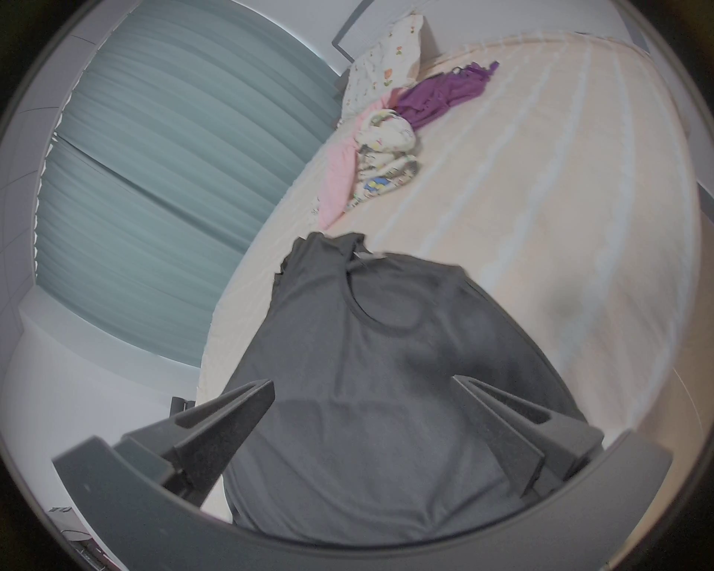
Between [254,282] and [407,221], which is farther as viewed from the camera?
[254,282]

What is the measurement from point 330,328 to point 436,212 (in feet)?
0.615

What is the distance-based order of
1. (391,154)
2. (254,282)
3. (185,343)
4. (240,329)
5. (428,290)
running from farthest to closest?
(185,343)
(254,282)
(240,329)
(391,154)
(428,290)

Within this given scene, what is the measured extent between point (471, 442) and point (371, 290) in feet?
0.558

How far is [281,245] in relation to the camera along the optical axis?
57.5 centimetres

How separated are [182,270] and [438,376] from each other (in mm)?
2006

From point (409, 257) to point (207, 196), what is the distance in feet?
5.427

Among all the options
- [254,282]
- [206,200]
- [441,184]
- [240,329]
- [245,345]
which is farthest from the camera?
[206,200]

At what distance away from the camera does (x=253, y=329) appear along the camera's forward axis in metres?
0.451

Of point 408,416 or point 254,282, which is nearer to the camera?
point 408,416

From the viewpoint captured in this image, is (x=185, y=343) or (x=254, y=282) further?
(x=185, y=343)

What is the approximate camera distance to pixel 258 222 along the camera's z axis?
4.685ft

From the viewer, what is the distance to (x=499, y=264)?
133 millimetres

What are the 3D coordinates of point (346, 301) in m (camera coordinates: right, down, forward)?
(-0.013, 0.019, 0.236)

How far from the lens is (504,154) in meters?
0.161

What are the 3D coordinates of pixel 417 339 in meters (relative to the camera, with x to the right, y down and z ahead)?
(0.051, 0.045, 0.155)

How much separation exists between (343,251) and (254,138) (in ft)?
4.891

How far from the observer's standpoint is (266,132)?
3.595ft

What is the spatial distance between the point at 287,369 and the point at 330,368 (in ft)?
0.318

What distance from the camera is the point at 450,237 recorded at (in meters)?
0.177

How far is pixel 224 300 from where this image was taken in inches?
41.80

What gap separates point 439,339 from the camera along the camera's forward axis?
5.55 inches

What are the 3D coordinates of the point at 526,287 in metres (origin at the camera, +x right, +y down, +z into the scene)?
(0.123, 0.001, 0.111)
